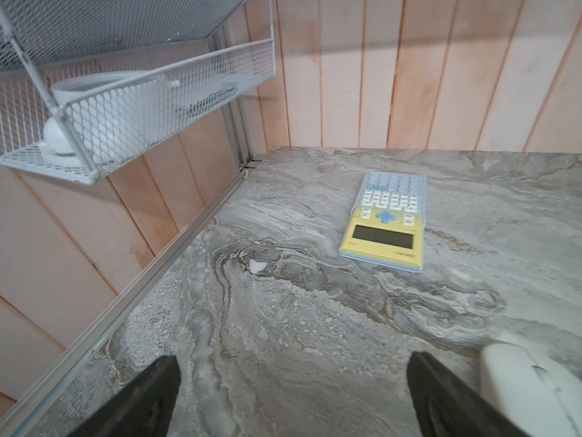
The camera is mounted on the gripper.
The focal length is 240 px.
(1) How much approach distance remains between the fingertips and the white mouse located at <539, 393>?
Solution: 19 mm
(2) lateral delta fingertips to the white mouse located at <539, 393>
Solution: right: 138 mm
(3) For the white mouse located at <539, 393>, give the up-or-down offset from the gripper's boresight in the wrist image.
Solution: down: 53 mm
